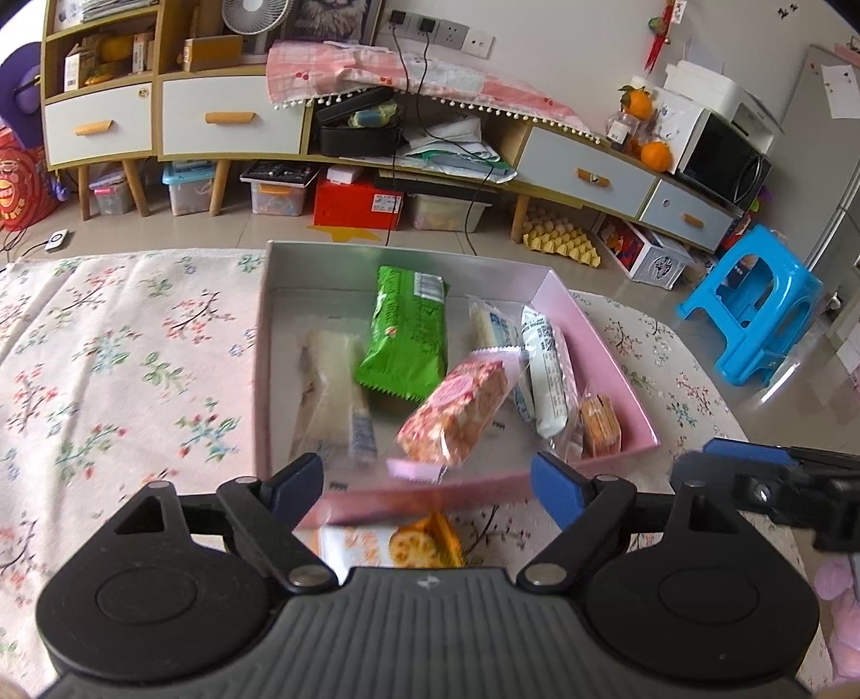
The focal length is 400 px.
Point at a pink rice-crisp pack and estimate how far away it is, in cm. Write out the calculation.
Location: (457, 412)
Edge pixels: (431, 394), (482, 429)
Apparent size = sqrt((482 - 431)^2 + (429 - 394)^2) = 62 px
Physical size ≈ 3.4 cm
Depth = focal length * physical size / apparent size = 400 * 3.4 / 62 = 21.9 cm
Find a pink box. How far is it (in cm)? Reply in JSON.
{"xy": [602, 353], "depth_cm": 29.9}
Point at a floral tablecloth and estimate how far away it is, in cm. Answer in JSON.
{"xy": [119, 355], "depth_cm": 22.1}
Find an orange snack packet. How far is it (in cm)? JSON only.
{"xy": [425, 546], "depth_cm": 18.4}
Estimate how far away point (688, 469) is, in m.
0.121
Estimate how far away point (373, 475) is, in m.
0.205
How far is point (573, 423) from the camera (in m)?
0.254
